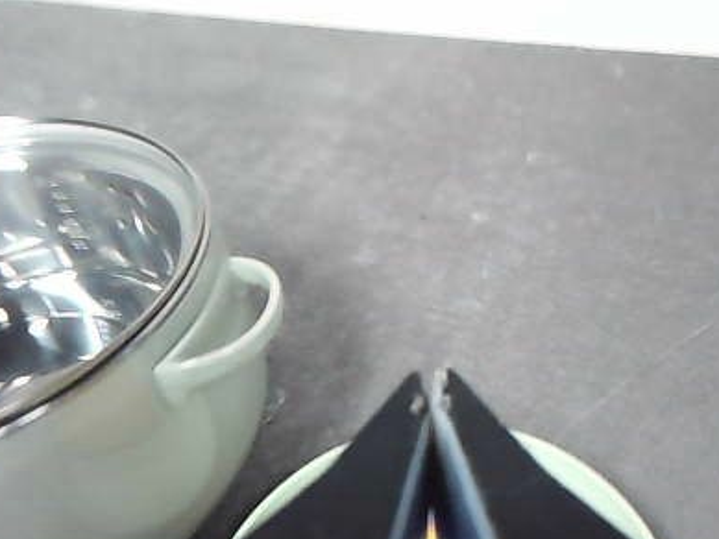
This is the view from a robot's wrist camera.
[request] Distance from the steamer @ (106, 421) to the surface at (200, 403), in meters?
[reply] 0.043 m
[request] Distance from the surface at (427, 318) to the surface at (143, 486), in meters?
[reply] 0.213 m
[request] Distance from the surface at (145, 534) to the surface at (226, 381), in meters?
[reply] 0.072 m
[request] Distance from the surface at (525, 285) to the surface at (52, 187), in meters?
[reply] 0.280 m
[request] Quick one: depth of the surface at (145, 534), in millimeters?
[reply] 368 mm
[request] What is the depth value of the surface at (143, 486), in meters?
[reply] 0.354 m
